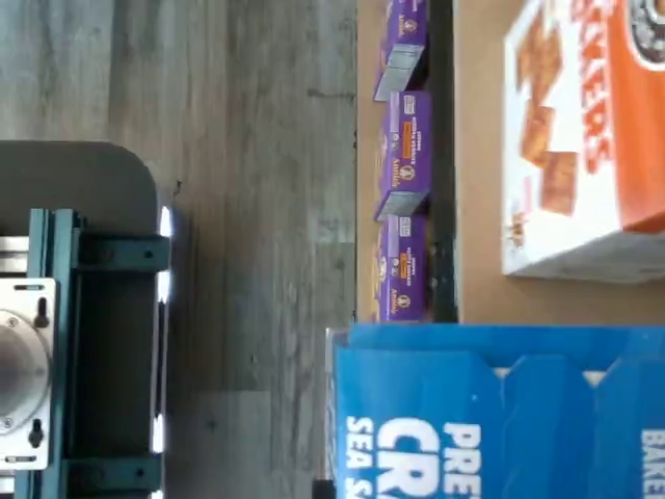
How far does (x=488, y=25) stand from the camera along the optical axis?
1.205 feet

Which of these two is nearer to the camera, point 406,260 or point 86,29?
point 406,260

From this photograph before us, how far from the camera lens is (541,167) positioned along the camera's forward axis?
0.289 metres

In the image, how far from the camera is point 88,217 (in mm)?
717

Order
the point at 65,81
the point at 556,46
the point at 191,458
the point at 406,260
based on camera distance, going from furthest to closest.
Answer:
the point at 65,81, the point at 191,458, the point at 406,260, the point at 556,46

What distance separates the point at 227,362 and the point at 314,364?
0.471 ft

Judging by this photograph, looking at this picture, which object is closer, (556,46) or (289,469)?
(556,46)

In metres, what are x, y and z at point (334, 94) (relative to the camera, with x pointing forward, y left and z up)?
(1.114, 0.013, 0.296)

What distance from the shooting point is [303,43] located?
1125 mm

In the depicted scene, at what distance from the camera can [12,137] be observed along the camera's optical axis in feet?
3.500

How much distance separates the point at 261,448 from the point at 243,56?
2.206ft

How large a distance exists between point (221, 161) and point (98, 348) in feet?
1.548

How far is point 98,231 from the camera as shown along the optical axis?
0.704 metres

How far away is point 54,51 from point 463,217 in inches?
39.14

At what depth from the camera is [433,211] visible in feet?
1.348

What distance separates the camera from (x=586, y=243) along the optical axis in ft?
0.806

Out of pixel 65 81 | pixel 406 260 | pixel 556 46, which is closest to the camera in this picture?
pixel 556 46

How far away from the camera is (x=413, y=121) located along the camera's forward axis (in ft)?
2.724

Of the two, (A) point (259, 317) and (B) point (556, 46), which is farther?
(A) point (259, 317)

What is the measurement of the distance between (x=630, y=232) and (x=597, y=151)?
3.5 cm

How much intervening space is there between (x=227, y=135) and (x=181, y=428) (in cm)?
49.7

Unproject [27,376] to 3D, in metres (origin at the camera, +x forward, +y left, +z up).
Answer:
(0.615, 0.306, -0.113)

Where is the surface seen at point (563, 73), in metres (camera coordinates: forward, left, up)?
(0.267, -0.094, 0.079)
